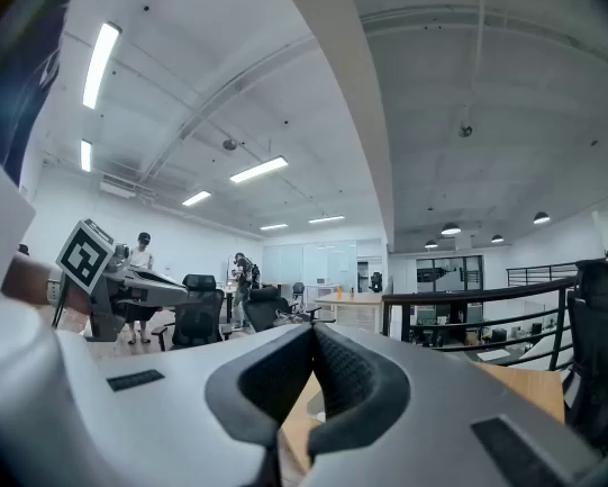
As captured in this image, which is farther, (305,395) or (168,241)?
(168,241)

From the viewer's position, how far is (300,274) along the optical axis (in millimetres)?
5950

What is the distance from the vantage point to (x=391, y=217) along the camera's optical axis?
2772mm

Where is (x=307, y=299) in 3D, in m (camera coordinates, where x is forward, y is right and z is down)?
(5.613, 0.100, 1.910)

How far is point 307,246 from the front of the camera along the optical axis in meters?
6.123

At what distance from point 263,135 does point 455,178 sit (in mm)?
4628

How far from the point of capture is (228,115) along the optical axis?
2342mm

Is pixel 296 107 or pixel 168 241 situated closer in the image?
pixel 296 107

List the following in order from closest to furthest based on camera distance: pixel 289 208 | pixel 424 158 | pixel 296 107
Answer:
1. pixel 296 107
2. pixel 424 158
3. pixel 289 208

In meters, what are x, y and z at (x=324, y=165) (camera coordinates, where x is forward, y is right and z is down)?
(3.722, 0.454, -1.812)

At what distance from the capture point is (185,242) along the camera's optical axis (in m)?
4.959

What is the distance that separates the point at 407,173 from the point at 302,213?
396.0 cm

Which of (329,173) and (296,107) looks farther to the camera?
(329,173)

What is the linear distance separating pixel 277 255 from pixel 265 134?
442.7 cm

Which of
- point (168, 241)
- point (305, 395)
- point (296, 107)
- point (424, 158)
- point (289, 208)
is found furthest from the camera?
point (289, 208)

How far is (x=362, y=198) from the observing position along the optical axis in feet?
16.913

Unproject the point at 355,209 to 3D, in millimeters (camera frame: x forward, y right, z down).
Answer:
(5795, 1833, -1204)

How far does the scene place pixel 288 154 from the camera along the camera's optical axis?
3.395m

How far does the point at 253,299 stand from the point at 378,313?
5.581 feet

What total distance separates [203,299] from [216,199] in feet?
15.868

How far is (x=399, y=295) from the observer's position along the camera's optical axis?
1.098 m

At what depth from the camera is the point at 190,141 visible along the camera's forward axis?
2.818 metres

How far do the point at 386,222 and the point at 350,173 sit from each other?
5.566 ft
